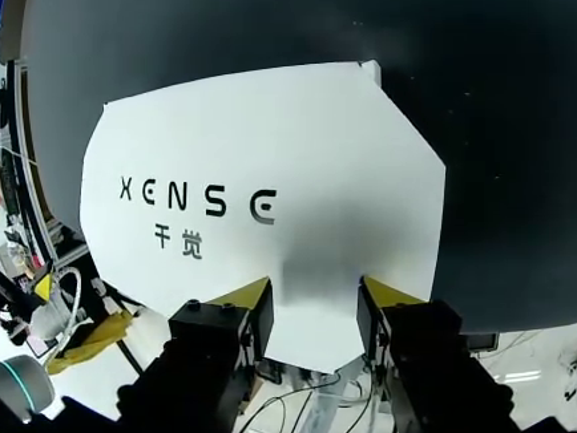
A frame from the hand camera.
Operator: Give the depth of point (x=115, y=349) relative to the camera. Answer in a sentence.
Robot: Point (x=115, y=349) appears at a camera distance of 2959 mm.
Operator: So how far away from us is point (x=382, y=239) in this picture? Answer in a sentence.
Robot: From the viewpoint of this photo, point (x=382, y=239) is 119 mm away.
Operator: Please estimate how far point (x=382, y=239) lies from point (x=400, y=37). Answer in a sentence.
Robot: The estimated distance from point (x=400, y=37) to point (x=382, y=239) is 104 mm.
Operator: Find the depth of point (x=400, y=37). Answer in a sentence.
Robot: From the lens, point (x=400, y=37) is about 115 mm away.
Operator: For this image, is point (x=430, y=181) less than 300 mm away from the camera? True or false?
Robot: true
Operator: what depth is point (x=440, y=1) at
Answer in a sentence.
Robot: Point (x=440, y=1) is at a depth of 97 mm.
Operator: which of point (x=398, y=304) and point (x=160, y=235) does the camera see from farther away
Answer in a sentence.
Robot: Ranking point (x=398, y=304) and point (x=160, y=235) by depth, the farther comes out as point (x=160, y=235).
